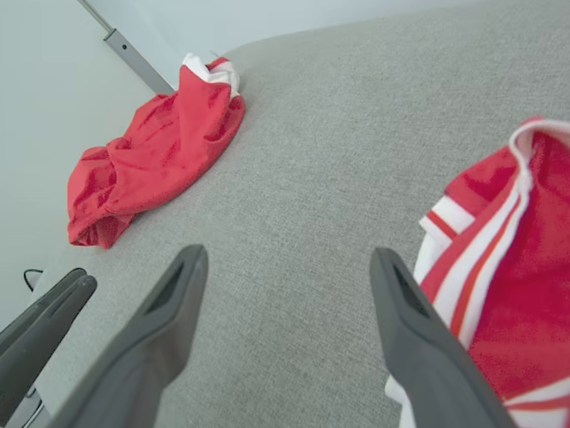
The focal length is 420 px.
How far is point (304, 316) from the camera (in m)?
0.238
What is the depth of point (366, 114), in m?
0.311
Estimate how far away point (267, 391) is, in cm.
22.5
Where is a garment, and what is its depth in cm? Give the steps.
Position in the image: (130, 175)
Endpoints: (69, 232), (237, 75)
Apparent span = √((237 − 69)² + (232 − 75)²) = 230 px
True span ≈ 22.0 cm
Distance from the camera = focal length × true span ÷ apparent span = 420 × 22.0 ÷ 230 = 40.2 cm
